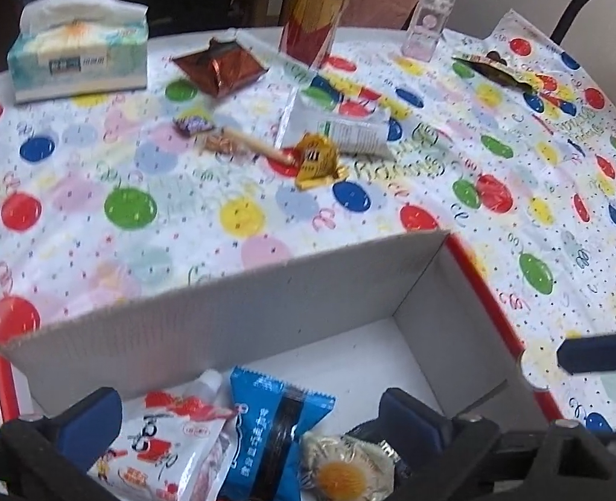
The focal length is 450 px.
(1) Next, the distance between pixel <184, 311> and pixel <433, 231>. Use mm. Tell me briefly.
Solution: Pixel <184, 311> and pixel <433, 231> are 162 millimeters apart.
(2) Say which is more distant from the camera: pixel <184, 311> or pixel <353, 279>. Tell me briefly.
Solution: Of pixel <184, 311> and pixel <353, 279>, the camera is farther from pixel <353, 279>.
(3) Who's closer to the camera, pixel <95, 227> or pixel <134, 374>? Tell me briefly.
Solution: In the comparison between pixel <95, 227> and pixel <134, 374>, the closer to the camera is pixel <134, 374>.
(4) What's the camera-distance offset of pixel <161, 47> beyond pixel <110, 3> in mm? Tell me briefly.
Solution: The range offset of pixel <161, 47> beyond pixel <110, 3> is 141 millimeters.
